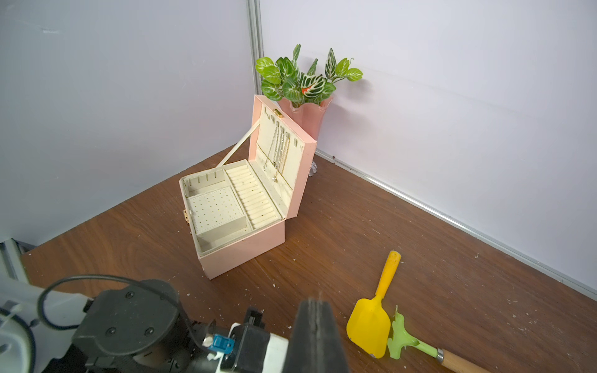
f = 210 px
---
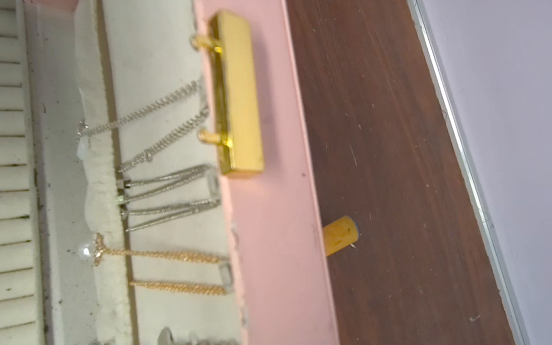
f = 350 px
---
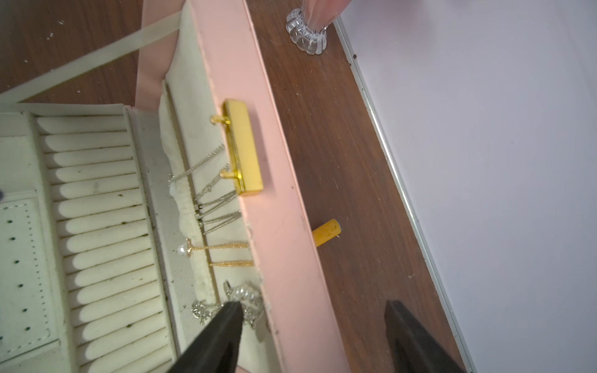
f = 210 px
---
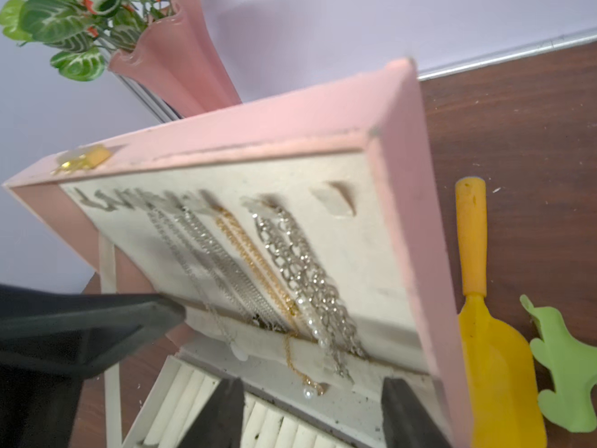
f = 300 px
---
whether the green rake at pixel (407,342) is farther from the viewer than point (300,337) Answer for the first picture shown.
yes
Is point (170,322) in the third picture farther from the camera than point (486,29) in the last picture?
no
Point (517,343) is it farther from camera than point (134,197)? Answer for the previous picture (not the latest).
yes
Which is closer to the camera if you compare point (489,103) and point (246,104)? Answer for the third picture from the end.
point (246,104)
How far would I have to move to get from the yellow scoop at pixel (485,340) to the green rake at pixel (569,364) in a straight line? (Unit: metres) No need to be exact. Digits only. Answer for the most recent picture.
0.05
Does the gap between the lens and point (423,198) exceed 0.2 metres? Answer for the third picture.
yes
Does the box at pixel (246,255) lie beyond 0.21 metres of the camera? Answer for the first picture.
yes
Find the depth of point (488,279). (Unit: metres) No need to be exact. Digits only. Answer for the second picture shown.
0.45
